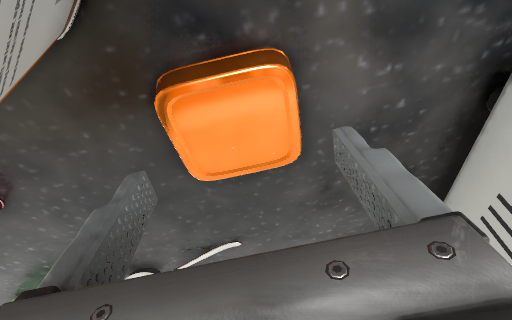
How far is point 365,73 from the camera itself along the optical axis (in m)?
0.17

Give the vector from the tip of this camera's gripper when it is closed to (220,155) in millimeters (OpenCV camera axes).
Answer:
(-14, -6, 25)

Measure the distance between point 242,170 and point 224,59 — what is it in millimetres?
73

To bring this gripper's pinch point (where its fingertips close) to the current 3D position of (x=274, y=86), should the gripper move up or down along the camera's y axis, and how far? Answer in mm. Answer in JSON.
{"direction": "up", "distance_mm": 41}

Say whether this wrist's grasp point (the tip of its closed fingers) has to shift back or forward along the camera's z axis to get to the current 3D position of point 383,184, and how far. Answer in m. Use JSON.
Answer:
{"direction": "back", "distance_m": 0.055}

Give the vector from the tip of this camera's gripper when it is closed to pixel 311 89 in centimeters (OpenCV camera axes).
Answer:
(4.2, -4.6, 1.8)

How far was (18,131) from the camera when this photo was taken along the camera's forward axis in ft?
0.55

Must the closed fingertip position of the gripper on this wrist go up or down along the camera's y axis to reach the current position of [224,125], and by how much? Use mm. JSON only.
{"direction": "up", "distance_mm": 23}

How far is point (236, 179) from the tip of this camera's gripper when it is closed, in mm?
71

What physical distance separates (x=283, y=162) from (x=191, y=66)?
0.272 ft

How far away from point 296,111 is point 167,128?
73 mm

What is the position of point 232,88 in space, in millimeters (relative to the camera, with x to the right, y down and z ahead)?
(-12, -37, 145)

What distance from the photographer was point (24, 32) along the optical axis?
0.08 metres

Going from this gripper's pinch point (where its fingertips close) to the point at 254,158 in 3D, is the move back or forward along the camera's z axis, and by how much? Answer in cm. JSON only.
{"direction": "forward", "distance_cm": 3.1}

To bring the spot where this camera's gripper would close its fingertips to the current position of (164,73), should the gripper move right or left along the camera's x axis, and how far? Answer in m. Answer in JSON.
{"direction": "left", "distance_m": 0.041}

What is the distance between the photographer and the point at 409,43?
157 millimetres

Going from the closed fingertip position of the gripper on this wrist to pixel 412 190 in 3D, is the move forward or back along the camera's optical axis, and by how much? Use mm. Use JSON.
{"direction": "back", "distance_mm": 62}

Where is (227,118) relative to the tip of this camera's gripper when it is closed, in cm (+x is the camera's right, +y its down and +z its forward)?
(-0.8, -2.6, 0.5)

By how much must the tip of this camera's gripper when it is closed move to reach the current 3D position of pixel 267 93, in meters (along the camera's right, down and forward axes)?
(0.014, -0.038, -0.003)

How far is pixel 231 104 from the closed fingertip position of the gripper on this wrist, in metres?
0.03
